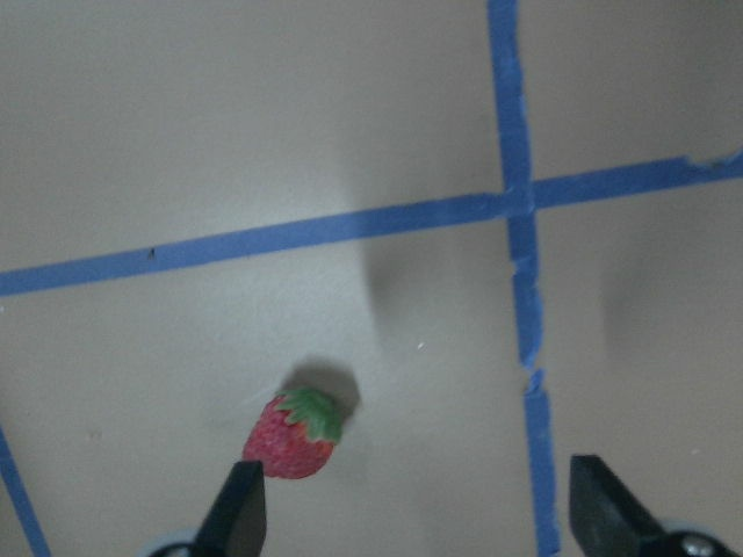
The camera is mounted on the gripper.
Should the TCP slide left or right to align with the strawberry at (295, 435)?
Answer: left
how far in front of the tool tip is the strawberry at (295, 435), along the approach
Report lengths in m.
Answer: 0.041
